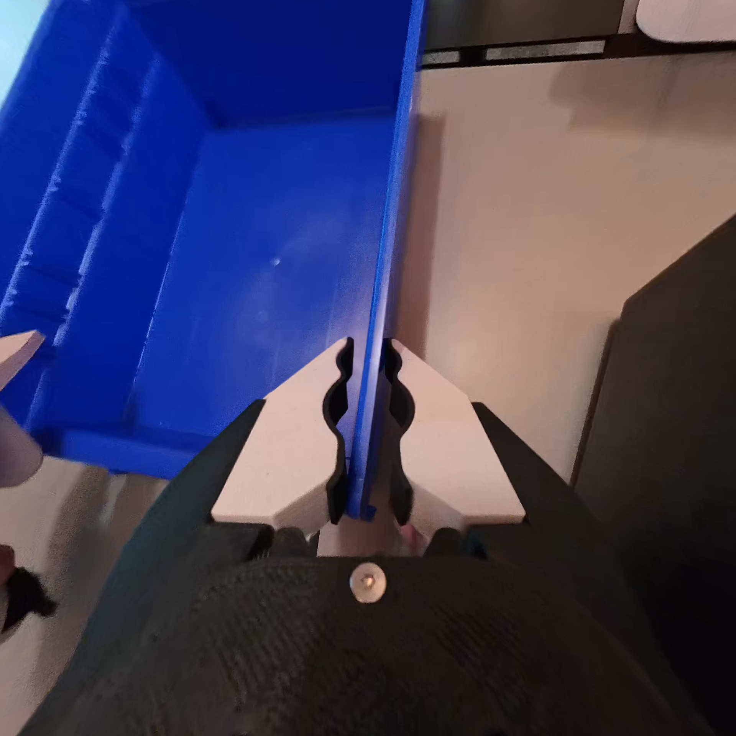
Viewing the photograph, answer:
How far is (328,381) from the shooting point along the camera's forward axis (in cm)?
10.2

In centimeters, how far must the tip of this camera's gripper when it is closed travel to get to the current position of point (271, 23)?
22.0

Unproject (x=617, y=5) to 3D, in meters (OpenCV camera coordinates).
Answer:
(0.174, -0.253, 0.216)

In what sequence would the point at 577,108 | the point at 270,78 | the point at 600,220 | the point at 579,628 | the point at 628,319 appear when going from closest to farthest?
the point at 579,628 → the point at 628,319 → the point at 600,220 → the point at 577,108 → the point at 270,78

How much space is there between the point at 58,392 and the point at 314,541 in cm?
18.0

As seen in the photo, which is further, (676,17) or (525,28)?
(525,28)

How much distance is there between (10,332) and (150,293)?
0.084 meters

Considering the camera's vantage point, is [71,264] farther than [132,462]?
Yes

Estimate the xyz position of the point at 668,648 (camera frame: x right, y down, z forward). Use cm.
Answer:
(7.2, 6.7, 7.4)

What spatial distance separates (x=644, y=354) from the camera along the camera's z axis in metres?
0.122

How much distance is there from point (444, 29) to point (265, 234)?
0.730ft

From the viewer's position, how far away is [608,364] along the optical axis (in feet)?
0.506

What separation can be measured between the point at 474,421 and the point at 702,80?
0.280 m

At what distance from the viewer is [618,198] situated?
187mm

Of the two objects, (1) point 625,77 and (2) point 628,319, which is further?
(1) point 625,77

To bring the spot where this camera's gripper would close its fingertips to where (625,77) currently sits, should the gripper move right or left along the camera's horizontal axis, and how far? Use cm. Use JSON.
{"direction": "right", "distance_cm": 16.9}

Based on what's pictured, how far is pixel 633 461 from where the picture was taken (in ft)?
0.356

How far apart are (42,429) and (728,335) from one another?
30.5 centimetres

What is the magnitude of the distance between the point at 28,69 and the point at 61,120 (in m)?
0.021

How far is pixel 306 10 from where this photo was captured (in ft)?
0.620

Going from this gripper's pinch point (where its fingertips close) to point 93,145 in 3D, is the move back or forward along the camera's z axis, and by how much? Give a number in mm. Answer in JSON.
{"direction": "forward", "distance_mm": 42}

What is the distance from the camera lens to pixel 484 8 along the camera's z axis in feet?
0.803

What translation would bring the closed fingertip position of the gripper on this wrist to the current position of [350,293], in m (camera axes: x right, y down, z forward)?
(-0.012, -0.036, 0.057)

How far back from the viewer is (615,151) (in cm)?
19.3

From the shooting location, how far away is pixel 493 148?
0.215m

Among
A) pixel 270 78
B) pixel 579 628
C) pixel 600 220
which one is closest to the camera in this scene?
pixel 579 628

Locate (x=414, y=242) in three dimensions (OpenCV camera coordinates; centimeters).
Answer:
(3.2, -8.7, 21.4)
